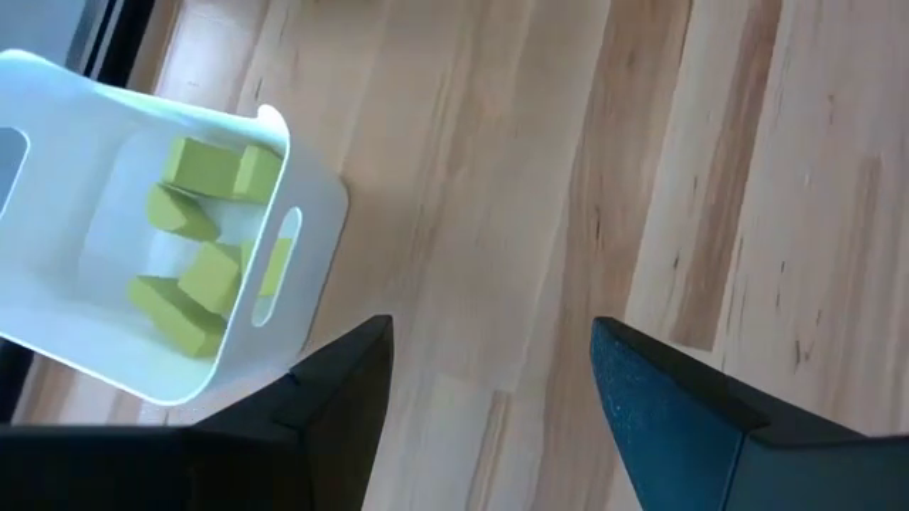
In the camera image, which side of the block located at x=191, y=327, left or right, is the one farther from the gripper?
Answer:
left
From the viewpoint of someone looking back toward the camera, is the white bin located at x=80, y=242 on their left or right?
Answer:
right
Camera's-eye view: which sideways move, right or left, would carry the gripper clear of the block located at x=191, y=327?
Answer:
right
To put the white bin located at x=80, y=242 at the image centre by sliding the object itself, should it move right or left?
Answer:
right
